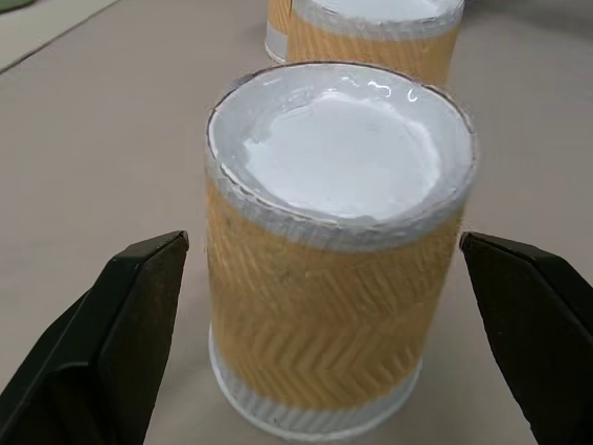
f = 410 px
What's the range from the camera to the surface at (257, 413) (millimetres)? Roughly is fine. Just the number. 113
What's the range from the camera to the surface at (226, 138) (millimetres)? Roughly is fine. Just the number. 84
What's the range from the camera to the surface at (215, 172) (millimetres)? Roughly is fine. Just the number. 80
